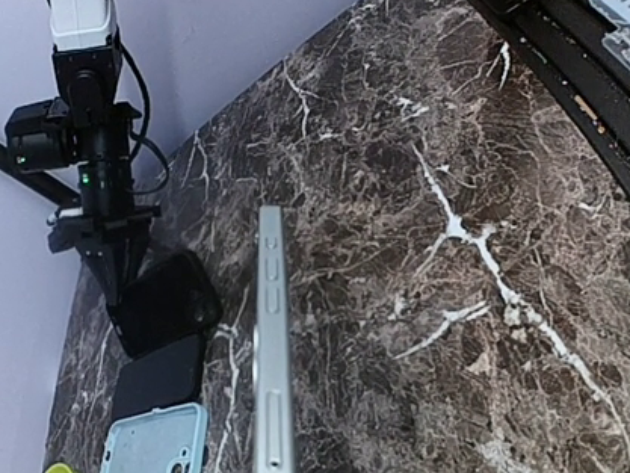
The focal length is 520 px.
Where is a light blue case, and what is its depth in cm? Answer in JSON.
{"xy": [154, 448], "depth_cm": 45.8}
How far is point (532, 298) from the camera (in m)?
0.28
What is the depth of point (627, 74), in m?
0.28
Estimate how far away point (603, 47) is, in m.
0.30
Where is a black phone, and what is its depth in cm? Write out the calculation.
Location: (172, 302)
Edges: (146, 270), (178, 339)
Apparent size = √((178 - 146)² + (339 - 270)²) = 76 px
Physical size ≈ 8.1 cm
Distance = focal length × physical size / apparent size = 520 × 8.1 / 76 = 55.4 cm
